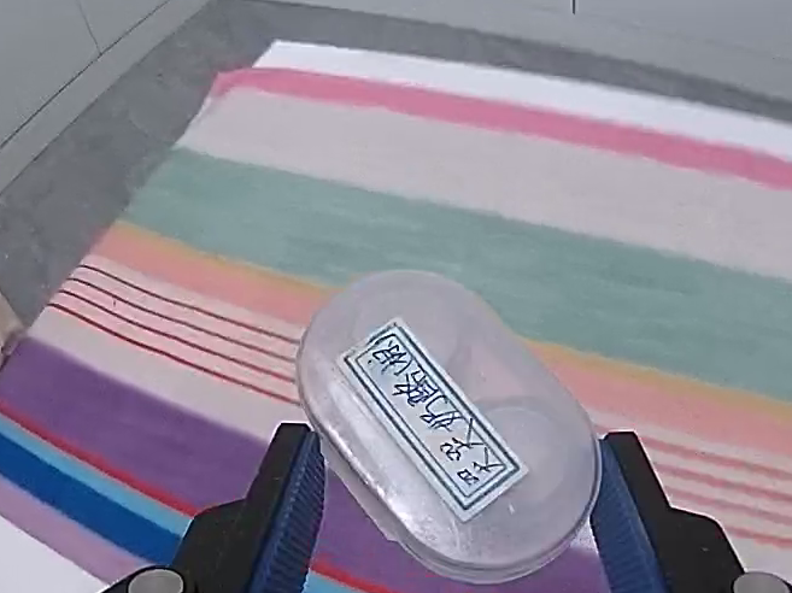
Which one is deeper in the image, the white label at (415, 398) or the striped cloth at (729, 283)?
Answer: the striped cloth
